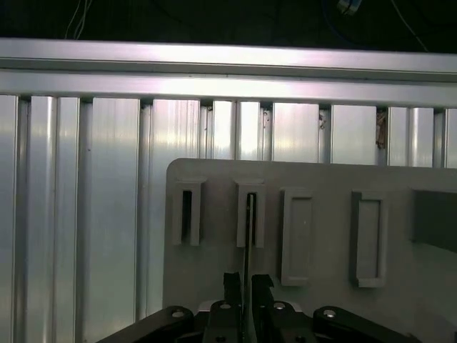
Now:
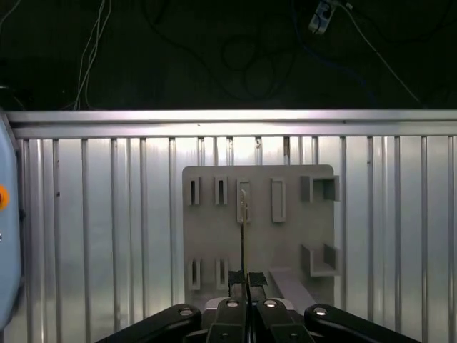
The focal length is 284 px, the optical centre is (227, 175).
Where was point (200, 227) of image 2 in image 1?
[198, 284]
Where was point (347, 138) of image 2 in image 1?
out of view
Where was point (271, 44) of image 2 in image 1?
[292, 24]
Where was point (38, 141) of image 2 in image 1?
out of view
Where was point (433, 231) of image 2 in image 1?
out of view
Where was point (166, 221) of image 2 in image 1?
[128, 268]
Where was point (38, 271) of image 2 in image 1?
out of view
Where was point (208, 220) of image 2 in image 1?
[217, 270]
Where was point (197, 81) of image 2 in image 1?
hidden
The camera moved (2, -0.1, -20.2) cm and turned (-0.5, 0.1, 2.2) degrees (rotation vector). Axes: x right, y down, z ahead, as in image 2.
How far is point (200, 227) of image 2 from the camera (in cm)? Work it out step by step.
Match in image 1: (198, 284)
Lens distortion: small
Without the rotation = (198, 284) rotated by (0.5, -0.1, -2.2) degrees = (202, 282)
Disparity in y = 282 - 227 = 55 px
Pixels from centre = 282 - 175 = 107 px
Depth = (focal length * move down - pixels from centre * move ahead) / disparity = (284 * (-0.1) - 107 * (-20.2)) / 55 = (-28.4 - (-2161.4)) / 55 = 2133 / 55 = 38.8 cm
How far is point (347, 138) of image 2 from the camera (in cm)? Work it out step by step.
Match in image 1: out of view, so can't triangulate
Depth ≈ 39.8 cm
